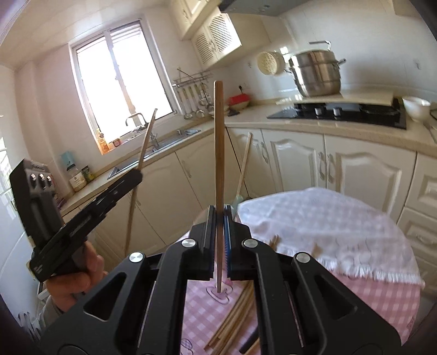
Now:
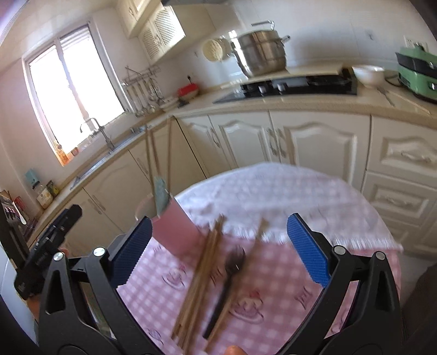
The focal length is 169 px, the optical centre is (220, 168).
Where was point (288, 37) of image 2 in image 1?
[344, 60]
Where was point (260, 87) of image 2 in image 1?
[316, 109]
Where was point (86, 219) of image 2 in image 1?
[120, 211]
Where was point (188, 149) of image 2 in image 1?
[234, 159]
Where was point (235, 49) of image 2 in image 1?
[293, 66]
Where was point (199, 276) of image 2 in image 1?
[248, 293]
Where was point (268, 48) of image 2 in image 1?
[325, 69]
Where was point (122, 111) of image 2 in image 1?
[170, 111]
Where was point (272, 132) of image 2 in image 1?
[323, 156]
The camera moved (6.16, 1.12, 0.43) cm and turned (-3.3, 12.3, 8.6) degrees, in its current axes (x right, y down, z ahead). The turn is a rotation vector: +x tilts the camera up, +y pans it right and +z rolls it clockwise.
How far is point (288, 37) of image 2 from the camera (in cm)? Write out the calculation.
Match in image 1: (344, 60)
Lens distortion: too large to triangulate
Estimated depth ≈ 61.8 cm
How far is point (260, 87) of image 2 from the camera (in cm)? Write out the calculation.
Match in image 1: (316, 109)
Lens distortion: too large to triangulate
Estimated depth ≈ 70.5 cm
